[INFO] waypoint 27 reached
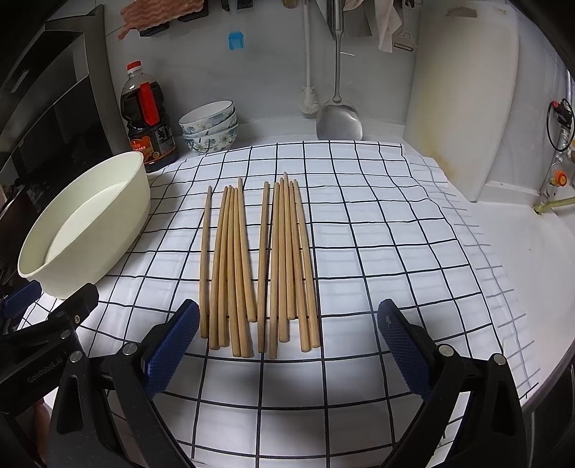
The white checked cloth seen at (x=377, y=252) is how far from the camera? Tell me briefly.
Roughly 23 centimetres from the viewpoint.
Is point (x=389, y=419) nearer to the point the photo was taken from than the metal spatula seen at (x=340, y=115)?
Yes
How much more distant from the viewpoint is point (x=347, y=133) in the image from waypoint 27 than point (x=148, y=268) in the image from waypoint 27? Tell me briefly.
16 centimetres behind.
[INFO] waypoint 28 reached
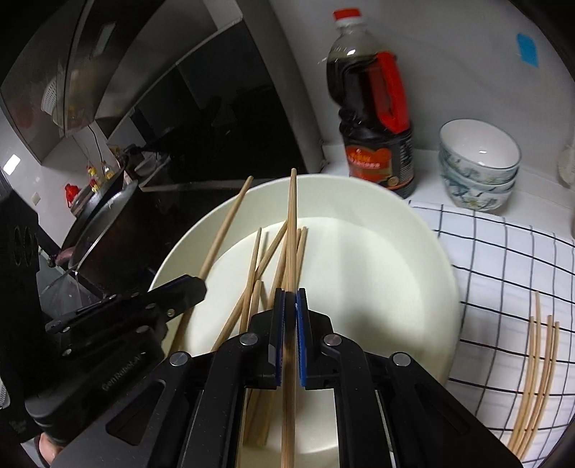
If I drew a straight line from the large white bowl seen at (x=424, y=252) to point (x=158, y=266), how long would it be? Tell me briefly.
33 centimetres or so.
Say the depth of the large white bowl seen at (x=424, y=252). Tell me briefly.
About 15 centimetres.
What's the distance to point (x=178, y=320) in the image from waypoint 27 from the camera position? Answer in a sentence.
I'd estimate 9 centimetres.
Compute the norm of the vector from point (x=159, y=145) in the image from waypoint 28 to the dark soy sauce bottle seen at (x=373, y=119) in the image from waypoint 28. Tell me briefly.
About 55 centimetres apart.
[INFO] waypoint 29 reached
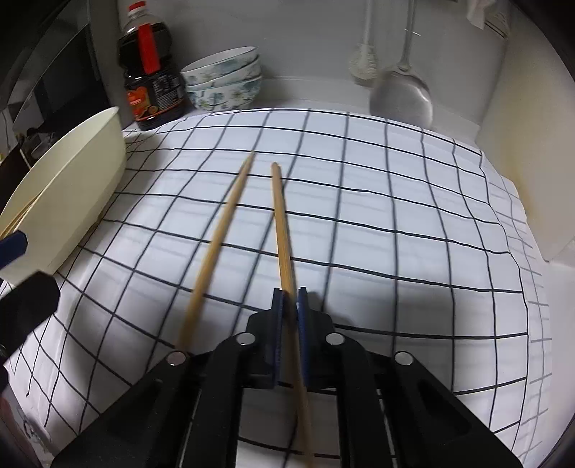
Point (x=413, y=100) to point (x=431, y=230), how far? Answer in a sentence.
It's about 19 centimetres.
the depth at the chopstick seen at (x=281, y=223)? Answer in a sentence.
It's 16 centimetres away.
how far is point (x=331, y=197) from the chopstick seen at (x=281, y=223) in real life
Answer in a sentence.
It comes to 5 centimetres.
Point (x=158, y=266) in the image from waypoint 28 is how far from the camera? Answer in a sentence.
The depth is 29 centimetres.
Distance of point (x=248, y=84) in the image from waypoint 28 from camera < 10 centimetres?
No
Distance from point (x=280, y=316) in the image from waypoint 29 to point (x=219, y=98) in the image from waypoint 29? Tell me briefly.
About 29 centimetres apart.
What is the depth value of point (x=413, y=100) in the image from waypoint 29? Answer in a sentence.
I'd say 21 centimetres.
